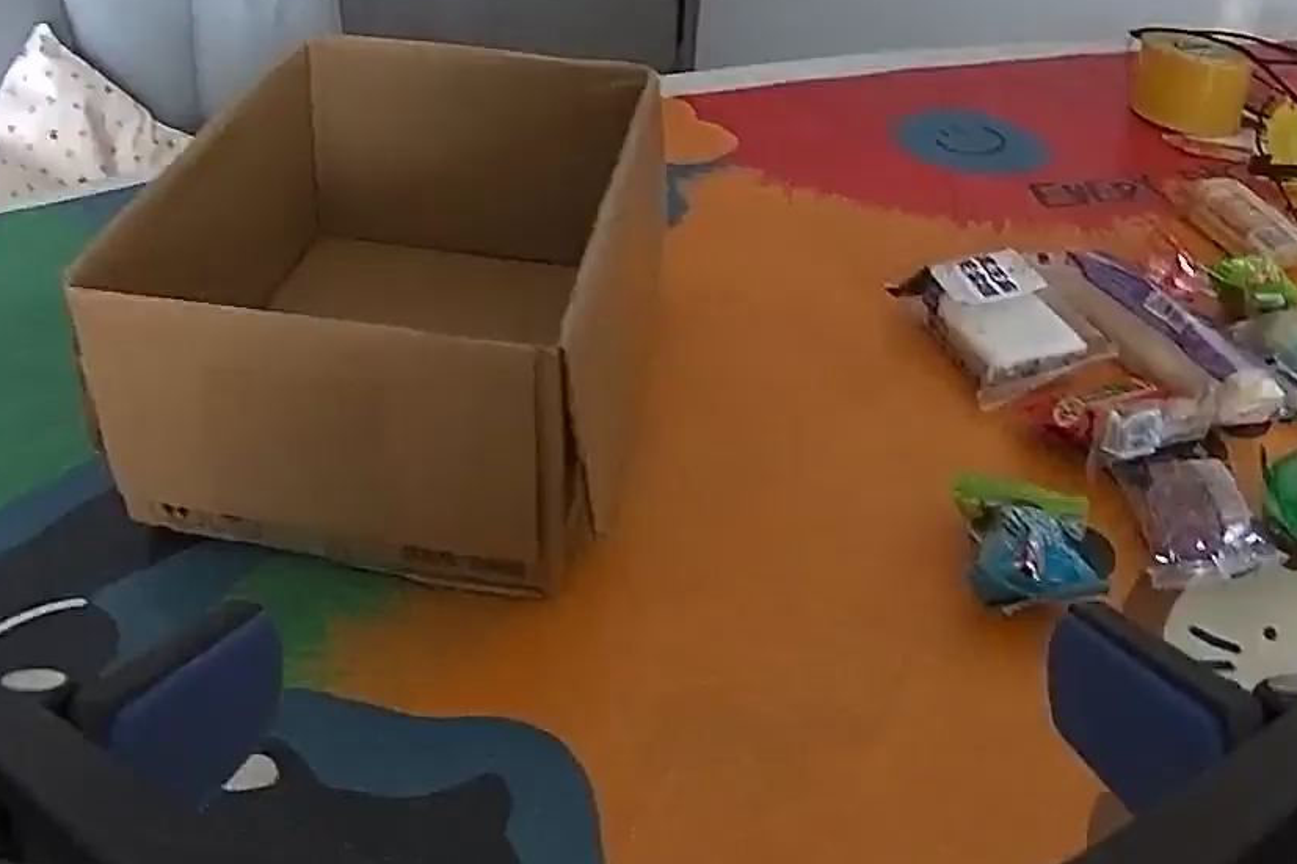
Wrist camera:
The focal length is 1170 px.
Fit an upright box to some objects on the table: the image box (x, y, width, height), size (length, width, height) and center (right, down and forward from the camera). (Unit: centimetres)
1. blue snack packet: [968, 503, 141, 107]; [4.5, 2.9, 3.0]; [12.6, 4.7, 36.9] cm

